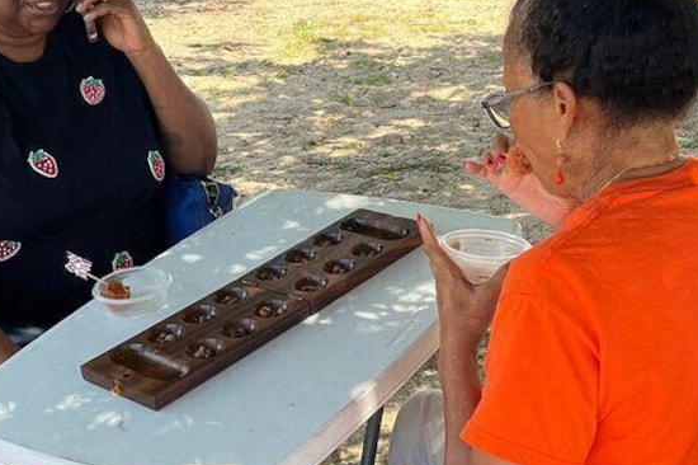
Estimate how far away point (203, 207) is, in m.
2.691
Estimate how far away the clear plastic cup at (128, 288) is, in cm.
203.7
